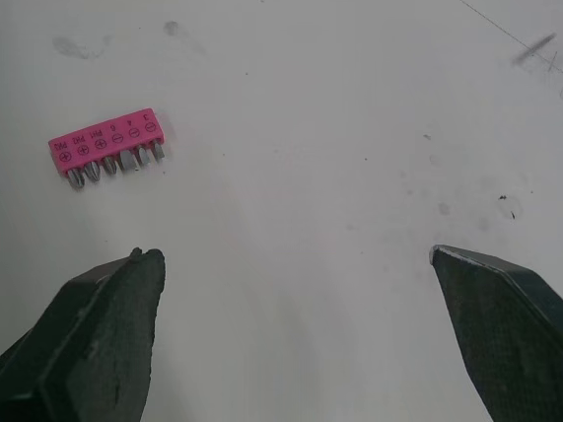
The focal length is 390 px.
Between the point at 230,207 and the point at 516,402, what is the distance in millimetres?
136

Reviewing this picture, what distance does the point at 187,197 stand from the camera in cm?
17.8

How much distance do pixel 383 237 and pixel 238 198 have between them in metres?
0.076

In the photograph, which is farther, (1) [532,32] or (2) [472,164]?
(1) [532,32]

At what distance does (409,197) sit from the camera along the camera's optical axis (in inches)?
8.23

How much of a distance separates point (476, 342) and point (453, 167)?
16.1cm

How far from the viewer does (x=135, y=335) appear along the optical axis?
7.8 centimetres

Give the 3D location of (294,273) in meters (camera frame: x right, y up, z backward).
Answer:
(0.006, -0.029, -0.180)

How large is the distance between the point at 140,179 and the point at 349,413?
136 millimetres

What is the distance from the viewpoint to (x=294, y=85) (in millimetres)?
211

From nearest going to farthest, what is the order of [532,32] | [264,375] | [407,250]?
[264,375] < [407,250] < [532,32]

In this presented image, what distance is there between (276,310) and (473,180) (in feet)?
0.448

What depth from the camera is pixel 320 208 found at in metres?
0.194

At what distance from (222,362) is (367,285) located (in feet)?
0.249

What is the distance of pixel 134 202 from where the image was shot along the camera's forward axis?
171mm

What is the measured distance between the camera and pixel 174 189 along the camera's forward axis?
0.583 feet

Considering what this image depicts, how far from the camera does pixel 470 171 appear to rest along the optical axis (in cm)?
22.4

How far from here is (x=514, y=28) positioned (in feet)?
0.885

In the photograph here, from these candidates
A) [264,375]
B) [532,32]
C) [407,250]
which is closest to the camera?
[264,375]

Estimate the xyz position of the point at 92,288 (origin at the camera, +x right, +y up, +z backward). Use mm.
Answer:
(-33, -14, -67)

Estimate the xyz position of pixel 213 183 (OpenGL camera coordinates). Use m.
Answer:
(-0.032, 0.013, -0.183)
